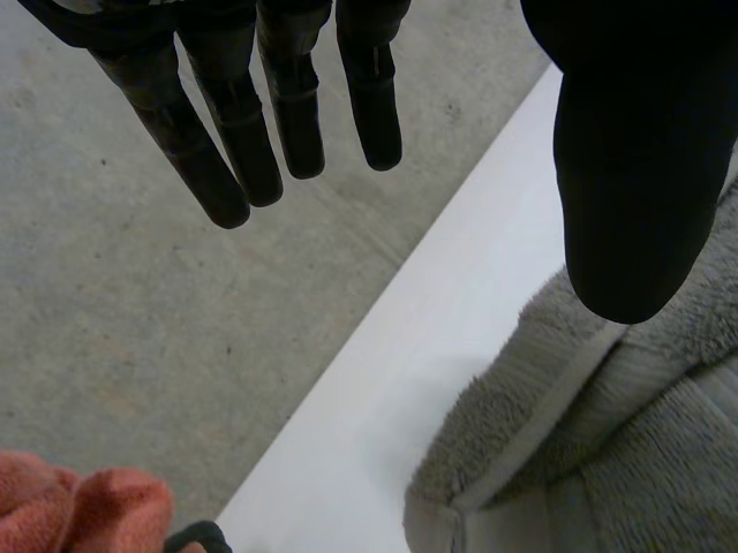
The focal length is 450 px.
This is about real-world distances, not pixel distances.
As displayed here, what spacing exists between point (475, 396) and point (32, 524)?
164 mm

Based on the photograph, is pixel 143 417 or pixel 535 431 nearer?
pixel 535 431

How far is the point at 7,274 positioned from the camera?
1.359ft

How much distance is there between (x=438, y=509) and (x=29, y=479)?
0.496 ft

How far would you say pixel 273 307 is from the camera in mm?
497

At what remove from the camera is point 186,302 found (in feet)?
1.53

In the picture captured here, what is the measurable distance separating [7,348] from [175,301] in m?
0.15

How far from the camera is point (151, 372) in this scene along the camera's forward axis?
455mm

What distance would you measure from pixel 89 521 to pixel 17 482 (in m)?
0.05

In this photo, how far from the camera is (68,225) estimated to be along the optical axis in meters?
0.43

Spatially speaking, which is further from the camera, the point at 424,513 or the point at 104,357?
the point at 104,357

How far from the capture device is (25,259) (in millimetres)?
419

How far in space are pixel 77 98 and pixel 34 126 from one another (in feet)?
0.15

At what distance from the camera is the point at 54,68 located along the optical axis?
425mm

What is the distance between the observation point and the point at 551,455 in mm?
154

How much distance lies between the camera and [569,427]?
15.5cm

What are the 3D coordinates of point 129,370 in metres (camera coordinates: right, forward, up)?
(-0.239, 0.448, -0.090)

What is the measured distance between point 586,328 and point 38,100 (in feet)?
1.65

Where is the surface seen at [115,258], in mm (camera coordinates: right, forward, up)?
(-251, 443, 21)

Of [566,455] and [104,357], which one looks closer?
[566,455]

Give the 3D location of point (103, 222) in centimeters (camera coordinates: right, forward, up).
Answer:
(-26.1, 44.0, 5.6)
